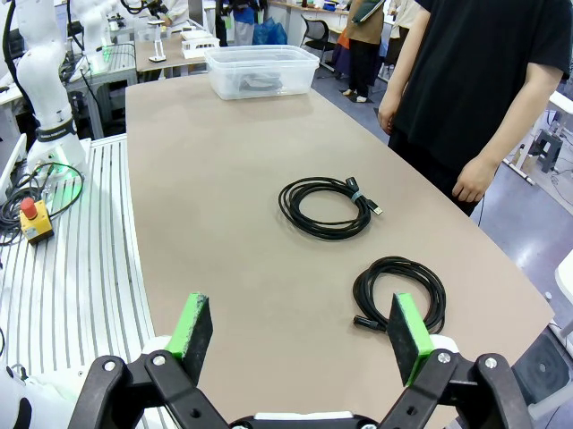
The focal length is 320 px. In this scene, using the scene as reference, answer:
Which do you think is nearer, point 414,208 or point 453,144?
point 414,208

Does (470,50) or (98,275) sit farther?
(470,50)

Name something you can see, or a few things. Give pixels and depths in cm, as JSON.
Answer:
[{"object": "tan table", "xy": [223, 161], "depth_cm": 65.1}]

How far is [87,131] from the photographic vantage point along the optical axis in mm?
2132

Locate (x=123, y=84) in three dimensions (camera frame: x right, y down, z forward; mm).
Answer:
(-1502, -1268, 2510)

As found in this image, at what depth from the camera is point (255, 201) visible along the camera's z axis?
566 millimetres

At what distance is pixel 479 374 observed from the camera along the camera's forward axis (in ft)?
0.26

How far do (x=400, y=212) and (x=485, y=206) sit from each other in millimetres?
2065

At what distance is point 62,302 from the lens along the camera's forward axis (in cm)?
52.2

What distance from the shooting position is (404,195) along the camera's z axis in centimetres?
62.5

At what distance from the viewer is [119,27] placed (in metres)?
2.14

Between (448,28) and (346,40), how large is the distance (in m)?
3.18

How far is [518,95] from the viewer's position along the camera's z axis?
1.925 feet

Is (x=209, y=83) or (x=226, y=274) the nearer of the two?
(x=226, y=274)

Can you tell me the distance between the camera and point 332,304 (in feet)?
1.40

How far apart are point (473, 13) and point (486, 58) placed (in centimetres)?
11.9

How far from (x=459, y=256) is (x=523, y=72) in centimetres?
50.8

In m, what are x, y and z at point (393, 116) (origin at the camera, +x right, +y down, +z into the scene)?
(0.357, -0.359, 1.014)
